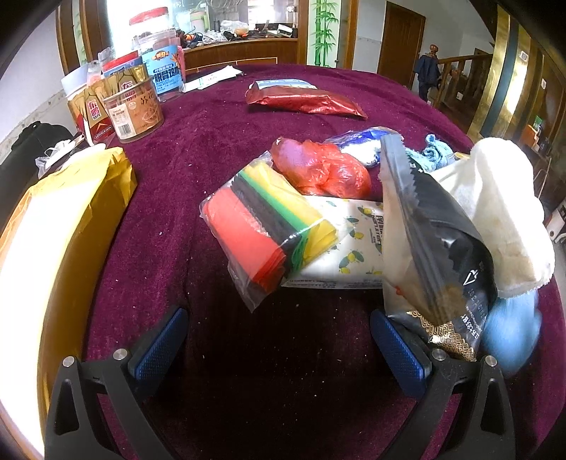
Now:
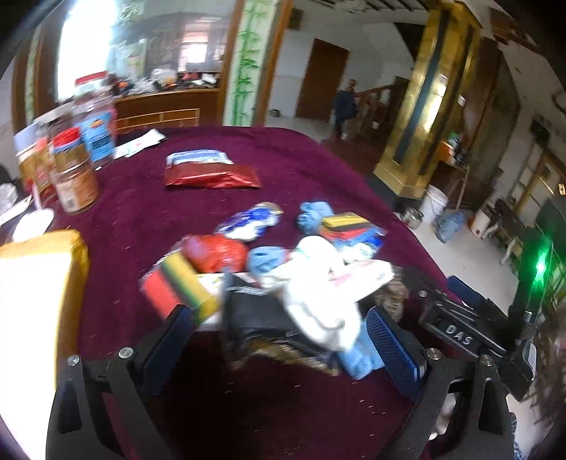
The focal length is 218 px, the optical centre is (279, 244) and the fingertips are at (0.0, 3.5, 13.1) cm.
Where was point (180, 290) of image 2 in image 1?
[271, 209]
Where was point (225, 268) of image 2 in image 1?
[337, 189]
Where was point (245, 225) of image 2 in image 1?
[361, 143]
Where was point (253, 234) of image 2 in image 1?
[372, 156]
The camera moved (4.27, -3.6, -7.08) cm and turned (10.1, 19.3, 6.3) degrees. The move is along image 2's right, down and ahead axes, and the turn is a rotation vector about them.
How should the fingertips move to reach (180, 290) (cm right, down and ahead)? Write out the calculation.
In image 1: (271, 209)
Lens distortion: too large to triangulate
Depth ≈ 17.2 cm
Right of the camera ≈ -8.6 cm
Down from the camera ≈ 4.0 cm
From the fingertips = (right, down, depth) - fingertips = (-8.6, 4.0, 17.2) - (0.0, 3.5, 13.1) = (-8.6, 0.5, 4.1) cm
Would closing now pinch that exact spot? no
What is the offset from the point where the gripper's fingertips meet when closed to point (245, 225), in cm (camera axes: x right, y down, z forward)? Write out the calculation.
In image 1: (361, 143)
Lens distortion: too large to triangulate
Depth ≈ 25.7 cm
Right of the camera = (x - centre x) · depth / focal length = (245 - 279) · 25.7 / 218 = -4.0 cm
Down from the camera = (y - centre y) · depth / focal length = (225 - 244) · 25.7 / 218 = -2.2 cm
From the fingertips = (right, down, depth) - fingertips = (-4.0, -2.2, 25.7) - (0.0, 3.5, 13.1) = (-4.0, -5.7, 12.6) cm
Would closing now pinch that exact spot? no
